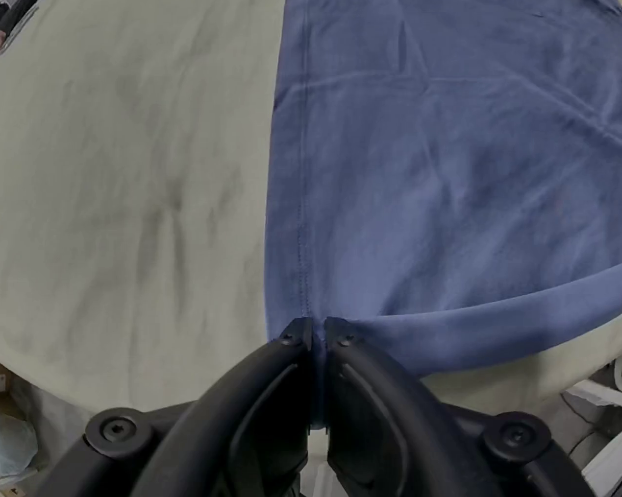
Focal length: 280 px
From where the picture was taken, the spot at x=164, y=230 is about 137 millimetres away.
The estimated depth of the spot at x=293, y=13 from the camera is 153 millimetres.
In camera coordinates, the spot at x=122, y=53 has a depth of 166 millimetres.
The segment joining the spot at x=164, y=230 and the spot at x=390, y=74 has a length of 158 millimetres.
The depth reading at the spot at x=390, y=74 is 138 millimetres.
